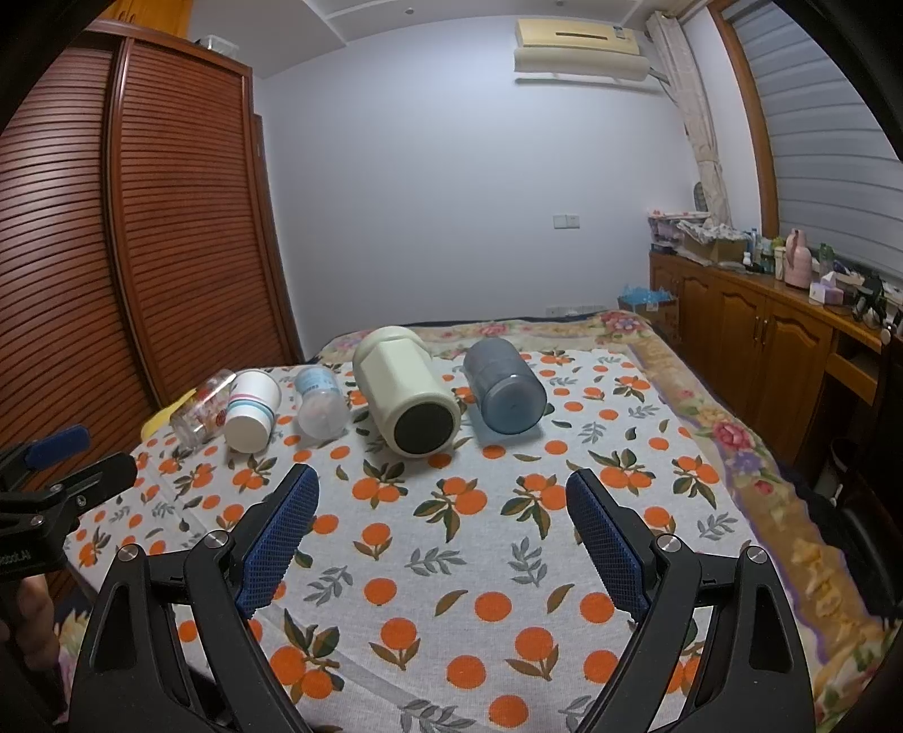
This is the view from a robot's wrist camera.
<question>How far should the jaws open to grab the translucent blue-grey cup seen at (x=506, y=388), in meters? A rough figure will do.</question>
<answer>Roughly 0.06 meters.</answer>
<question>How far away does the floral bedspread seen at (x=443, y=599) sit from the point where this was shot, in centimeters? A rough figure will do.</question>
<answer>Roughly 17 centimeters.</answer>
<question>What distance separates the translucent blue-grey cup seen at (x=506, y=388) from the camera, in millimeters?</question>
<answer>Roughly 300 millimeters.</answer>
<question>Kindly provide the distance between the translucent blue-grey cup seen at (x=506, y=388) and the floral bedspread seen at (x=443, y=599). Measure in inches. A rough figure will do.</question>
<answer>Roughly 7 inches.</answer>
